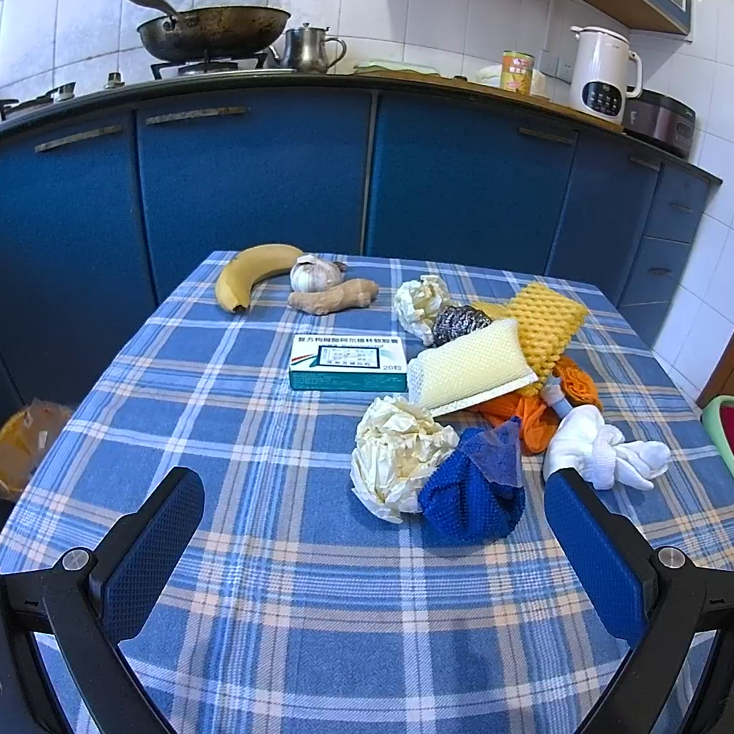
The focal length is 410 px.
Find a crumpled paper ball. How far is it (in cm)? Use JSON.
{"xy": [397, 457], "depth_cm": 20.9}
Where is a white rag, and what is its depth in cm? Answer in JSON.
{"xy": [605, 450], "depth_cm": 22.8}
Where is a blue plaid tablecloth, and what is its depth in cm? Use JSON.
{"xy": [256, 562], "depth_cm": 18.9}
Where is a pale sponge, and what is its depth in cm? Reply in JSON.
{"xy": [476, 368], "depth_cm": 27.2}
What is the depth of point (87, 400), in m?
0.267
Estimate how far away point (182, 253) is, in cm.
61.2
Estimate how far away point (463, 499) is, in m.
0.199
